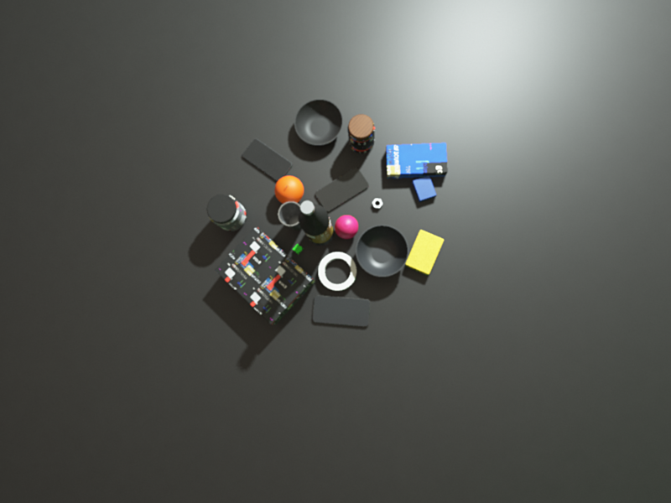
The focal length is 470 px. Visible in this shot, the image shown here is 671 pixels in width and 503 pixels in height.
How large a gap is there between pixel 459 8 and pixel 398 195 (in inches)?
24.37

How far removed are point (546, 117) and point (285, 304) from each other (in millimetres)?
924

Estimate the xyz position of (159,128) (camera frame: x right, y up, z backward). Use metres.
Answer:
(-0.543, 0.380, -1.455)

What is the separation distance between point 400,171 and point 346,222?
217 mm

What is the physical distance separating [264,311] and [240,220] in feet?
0.891

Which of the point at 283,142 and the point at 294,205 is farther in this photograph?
the point at 283,142

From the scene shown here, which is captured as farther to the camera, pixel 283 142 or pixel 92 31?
pixel 92 31

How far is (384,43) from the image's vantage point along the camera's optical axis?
1.444m

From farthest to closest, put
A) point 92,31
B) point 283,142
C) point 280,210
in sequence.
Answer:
point 92,31 → point 283,142 → point 280,210

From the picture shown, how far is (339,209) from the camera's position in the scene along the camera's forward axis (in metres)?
1.374

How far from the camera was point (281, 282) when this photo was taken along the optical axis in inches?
50.40

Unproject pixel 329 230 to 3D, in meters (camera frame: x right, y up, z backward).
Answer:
(-0.017, 0.057, -1.247)

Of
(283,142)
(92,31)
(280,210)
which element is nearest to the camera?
(280,210)

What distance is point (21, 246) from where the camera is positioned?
4.689 feet

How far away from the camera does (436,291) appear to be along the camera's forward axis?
1.316 meters

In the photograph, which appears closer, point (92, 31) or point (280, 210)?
point (280, 210)

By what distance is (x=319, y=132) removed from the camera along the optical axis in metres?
1.411

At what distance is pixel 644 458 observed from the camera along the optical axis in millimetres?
1212

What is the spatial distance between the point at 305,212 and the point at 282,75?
604mm

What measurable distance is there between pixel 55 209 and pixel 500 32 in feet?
4.770

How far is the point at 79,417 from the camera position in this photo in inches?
52.58

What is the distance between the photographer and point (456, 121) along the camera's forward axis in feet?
4.554

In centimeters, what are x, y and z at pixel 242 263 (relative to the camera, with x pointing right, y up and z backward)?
(-25.5, -3.3, -129.6)
